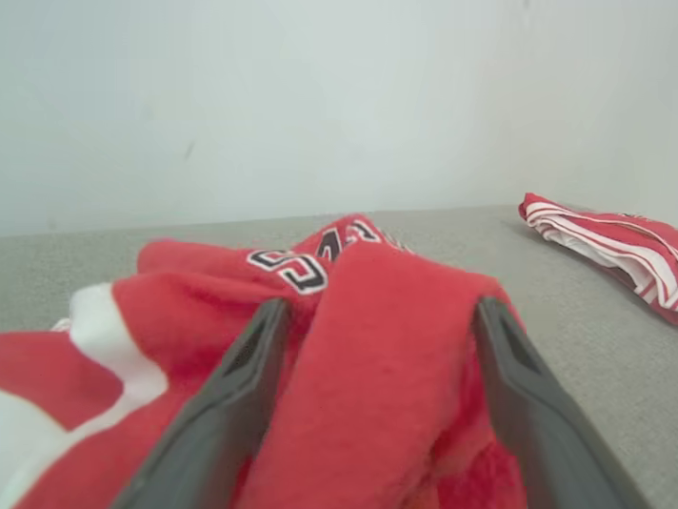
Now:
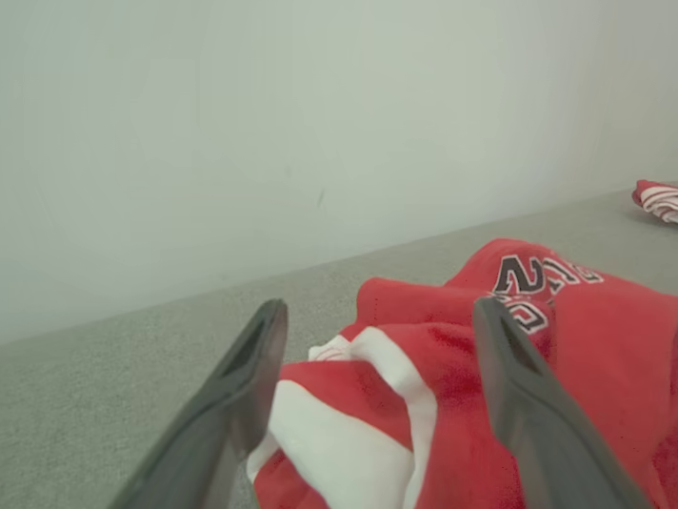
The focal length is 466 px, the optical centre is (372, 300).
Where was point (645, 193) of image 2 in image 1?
[530, 206]
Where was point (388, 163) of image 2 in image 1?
[276, 130]
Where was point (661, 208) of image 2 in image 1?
[543, 224]
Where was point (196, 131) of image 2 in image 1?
[34, 43]
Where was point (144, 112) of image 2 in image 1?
out of view
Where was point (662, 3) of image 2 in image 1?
[580, 24]
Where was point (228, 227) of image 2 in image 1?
[69, 169]
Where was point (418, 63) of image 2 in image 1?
[322, 24]
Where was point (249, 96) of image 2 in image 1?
[109, 16]
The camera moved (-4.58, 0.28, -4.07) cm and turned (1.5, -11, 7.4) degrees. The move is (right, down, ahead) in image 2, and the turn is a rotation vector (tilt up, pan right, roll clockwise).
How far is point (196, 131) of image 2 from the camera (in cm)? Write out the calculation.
Match in image 1: (34, 43)
Lens distortion: too large to triangulate
Estimated depth ~ 44.0 cm
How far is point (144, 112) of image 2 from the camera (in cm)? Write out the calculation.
Match in image 1: out of view, so can't triangulate
Estimated depth ~ 41.4 cm
